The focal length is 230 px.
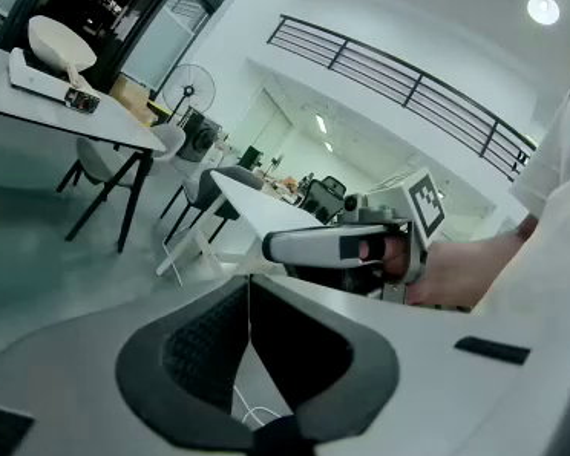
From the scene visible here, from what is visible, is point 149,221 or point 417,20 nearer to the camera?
point 149,221

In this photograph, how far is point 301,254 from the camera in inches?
7.14

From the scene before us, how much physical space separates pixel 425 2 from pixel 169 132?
464.9 cm

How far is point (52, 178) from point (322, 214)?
261.4 cm

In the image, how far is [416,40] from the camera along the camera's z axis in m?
2.92

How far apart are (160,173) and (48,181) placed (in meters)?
1.49

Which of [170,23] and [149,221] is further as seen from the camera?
[170,23]

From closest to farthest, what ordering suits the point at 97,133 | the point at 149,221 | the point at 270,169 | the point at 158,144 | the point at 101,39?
the point at 97,133, the point at 158,144, the point at 149,221, the point at 101,39, the point at 270,169

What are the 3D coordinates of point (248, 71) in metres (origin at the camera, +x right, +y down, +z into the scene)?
(-0.663, -3.158, 3.924)

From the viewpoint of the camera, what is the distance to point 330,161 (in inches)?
215.82

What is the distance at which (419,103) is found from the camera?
3210 millimetres

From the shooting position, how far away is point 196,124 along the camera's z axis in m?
3.28

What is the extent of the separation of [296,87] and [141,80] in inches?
113.34

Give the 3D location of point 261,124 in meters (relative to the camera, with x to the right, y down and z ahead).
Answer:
(-0.522, -2.416, 5.036)

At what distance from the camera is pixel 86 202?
1230 millimetres

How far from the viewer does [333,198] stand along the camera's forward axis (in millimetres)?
2715

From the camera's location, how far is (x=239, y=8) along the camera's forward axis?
270.2 centimetres
